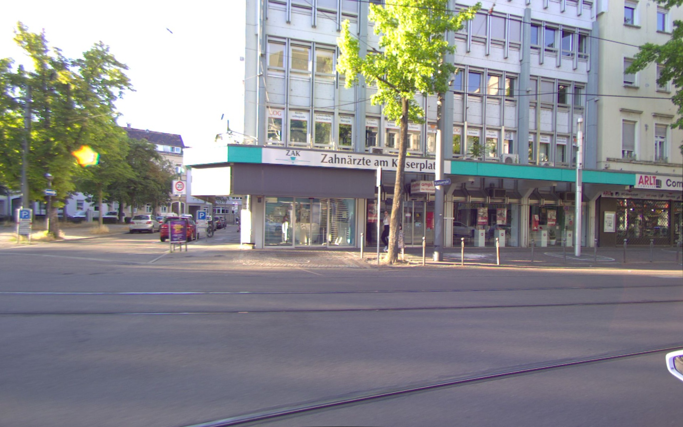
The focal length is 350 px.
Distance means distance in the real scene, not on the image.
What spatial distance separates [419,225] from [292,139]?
8968 mm

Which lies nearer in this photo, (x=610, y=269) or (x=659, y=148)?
(x=610, y=269)

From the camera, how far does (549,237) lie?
817 inches

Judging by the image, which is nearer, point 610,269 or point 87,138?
point 610,269

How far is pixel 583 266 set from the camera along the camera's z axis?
11410 mm

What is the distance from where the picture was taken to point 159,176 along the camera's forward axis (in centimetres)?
3728

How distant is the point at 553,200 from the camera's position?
1978 centimetres

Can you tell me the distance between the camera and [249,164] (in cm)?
1327

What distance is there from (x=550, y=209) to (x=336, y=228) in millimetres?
12621

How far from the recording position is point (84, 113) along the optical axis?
18716 millimetres

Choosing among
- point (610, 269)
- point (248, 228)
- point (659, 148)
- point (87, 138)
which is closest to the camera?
point (610, 269)

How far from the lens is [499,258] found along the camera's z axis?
13.2 metres

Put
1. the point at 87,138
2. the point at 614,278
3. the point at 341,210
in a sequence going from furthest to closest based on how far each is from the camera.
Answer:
1. the point at 87,138
2. the point at 341,210
3. the point at 614,278

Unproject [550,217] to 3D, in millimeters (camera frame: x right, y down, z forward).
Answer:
(11927, 77, 20240)

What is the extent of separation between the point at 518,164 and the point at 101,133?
2440 cm

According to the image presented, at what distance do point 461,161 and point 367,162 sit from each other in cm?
436

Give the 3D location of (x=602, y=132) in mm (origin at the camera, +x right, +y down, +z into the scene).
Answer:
(15091, -4720, 20487)

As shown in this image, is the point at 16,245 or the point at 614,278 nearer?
the point at 614,278

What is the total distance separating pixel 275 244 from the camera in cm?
1549

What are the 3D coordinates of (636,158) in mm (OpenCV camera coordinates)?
(17614, -3345, 21120)

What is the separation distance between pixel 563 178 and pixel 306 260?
13963 mm

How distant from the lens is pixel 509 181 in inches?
769

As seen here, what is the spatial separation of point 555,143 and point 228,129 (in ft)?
60.4
